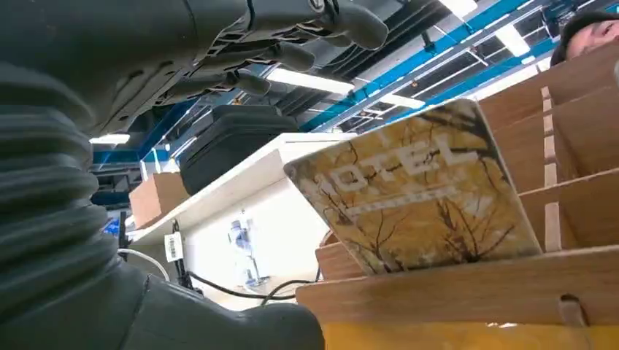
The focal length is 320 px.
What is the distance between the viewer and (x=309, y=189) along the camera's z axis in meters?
0.095

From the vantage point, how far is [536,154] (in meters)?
0.151

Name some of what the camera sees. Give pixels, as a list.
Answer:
- leaning card (415, 196)

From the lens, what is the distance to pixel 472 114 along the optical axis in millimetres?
61

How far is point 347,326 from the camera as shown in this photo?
120 millimetres

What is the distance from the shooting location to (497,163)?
0.066m
